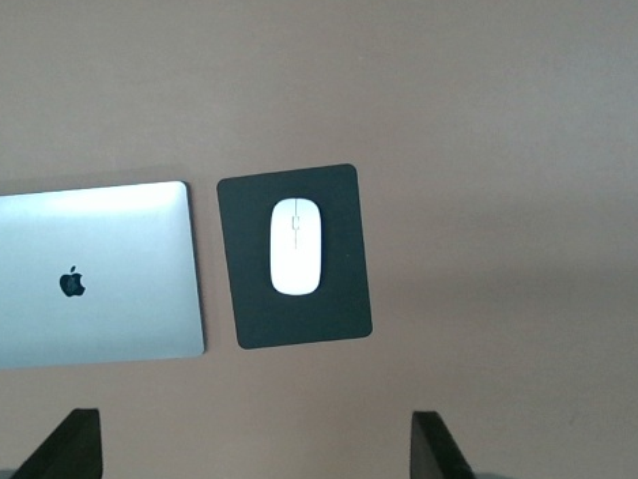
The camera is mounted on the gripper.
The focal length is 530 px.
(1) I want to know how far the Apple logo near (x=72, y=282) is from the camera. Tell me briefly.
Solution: The z-distance from the camera to the Apple logo near (x=72, y=282) is 61.8 cm.
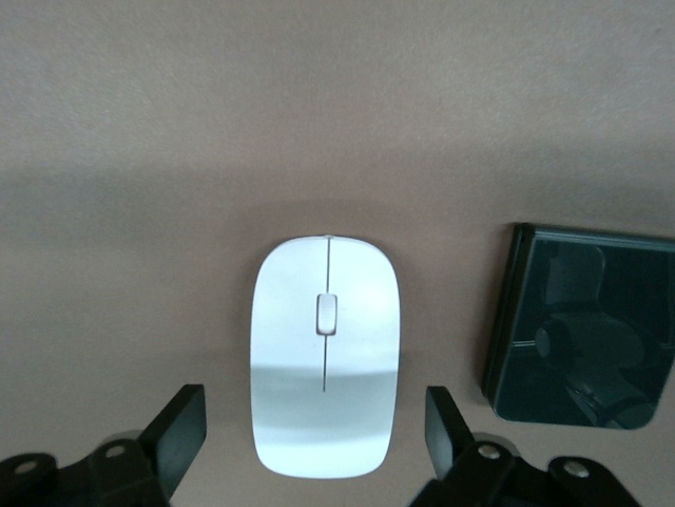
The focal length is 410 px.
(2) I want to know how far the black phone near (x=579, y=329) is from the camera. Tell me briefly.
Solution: The z-distance from the camera to the black phone near (x=579, y=329) is 16.0 cm.
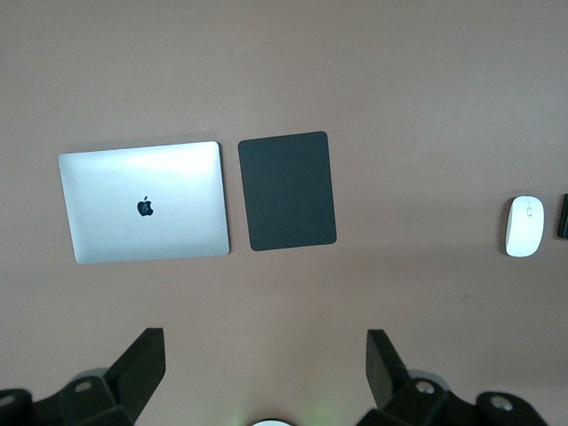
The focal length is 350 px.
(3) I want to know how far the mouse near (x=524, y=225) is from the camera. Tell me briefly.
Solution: The z-distance from the camera to the mouse near (x=524, y=225) is 61.5 cm.
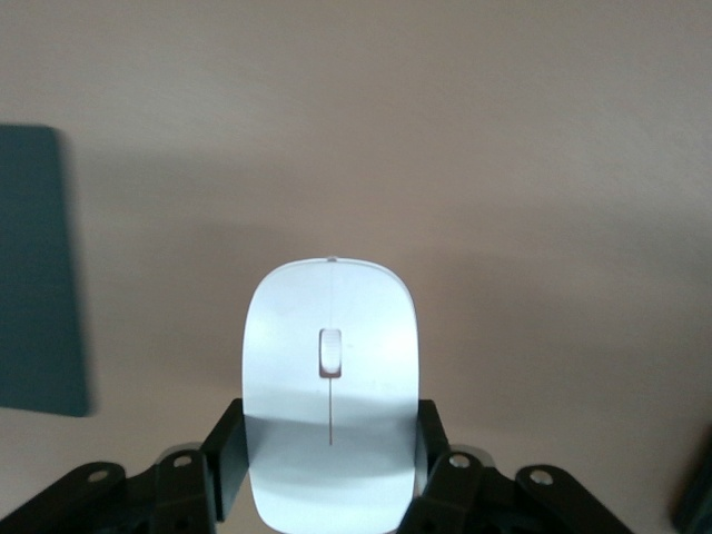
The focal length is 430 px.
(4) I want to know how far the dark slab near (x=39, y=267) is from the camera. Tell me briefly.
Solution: The z-distance from the camera to the dark slab near (x=39, y=267) is 29.3 cm.
